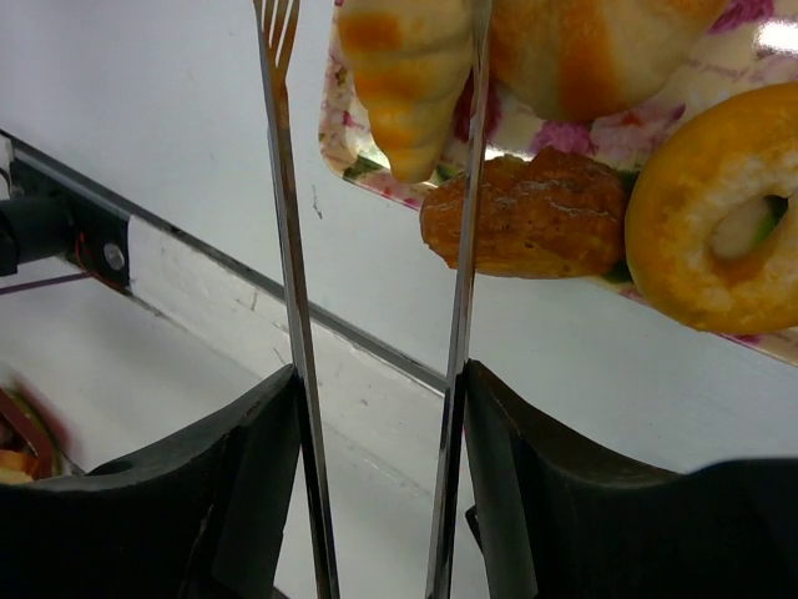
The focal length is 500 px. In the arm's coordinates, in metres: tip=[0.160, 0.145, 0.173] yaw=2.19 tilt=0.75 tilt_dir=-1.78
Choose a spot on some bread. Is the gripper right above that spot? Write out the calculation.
Bread: at (408, 49)
Spot straight below the gripper: (516, 273)
Offset right in the picture ≈ -0.039 m
Offset up in the picture ≈ 0.097 m
Picture right, in the arm's axes = (cos(yaw), sin(yaw)) = (cos(2.19), sin(2.19)) = (-0.580, 0.814)
Picture up, in the arm's axes = (-sin(yaw), cos(yaw)) = (-0.814, -0.580)
Move = offset right * picture right + offset up * picture up = -0.039 * (-0.580, 0.814) + 0.097 * (-0.814, -0.580) = (-0.056, -0.088) m
Target = tip + move = (0.160, 0.145) + (-0.056, -0.088) = (0.104, 0.057) m
Distance to move = sqrt((-0.056)^2 + (-0.088)^2) = 0.104 m
Lined up (within 0.02 m)? 0.104 >= 0.02, so no
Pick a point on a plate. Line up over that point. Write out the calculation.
Plate: at (746, 53)
Spot straight below the gripper: (516, 273)
Offset right in the picture ≈ 0.078 m
Offset up in the picture ≈ 0.094 m
Picture right, in the arm's axes = (cos(yaw), sin(yaw)) = (cos(2.19), sin(2.19)) = (-0.580, 0.814)
Picture up, in the arm's axes = (-sin(yaw), cos(yaw)) = (-0.814, -0.580)
Move = offset right * picture right + offset up * picture up = 0.078 * (-0.580, 0.814) + 0.094 * (-0.814, -0.580) = (-0.122, 0.009) m
Target = tip + move = (0.160, 0.145) + (-0.122, 0.009) = (0.038, 0.154) m
Distance to move = sqrt((-0.122)^2 + 0.009^2) = 0.122 m
Lined up before moving (within 0.02 m)? 0.122 >= 0.02, so no
